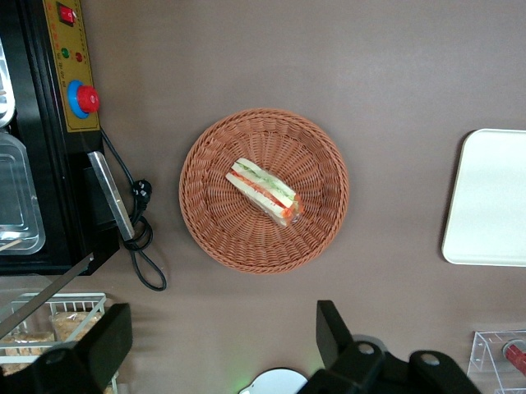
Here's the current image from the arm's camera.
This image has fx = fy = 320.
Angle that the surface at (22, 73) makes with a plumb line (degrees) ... 89
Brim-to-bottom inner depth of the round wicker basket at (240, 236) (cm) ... 4.5
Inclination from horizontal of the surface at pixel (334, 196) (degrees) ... 57
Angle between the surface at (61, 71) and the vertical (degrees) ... 2
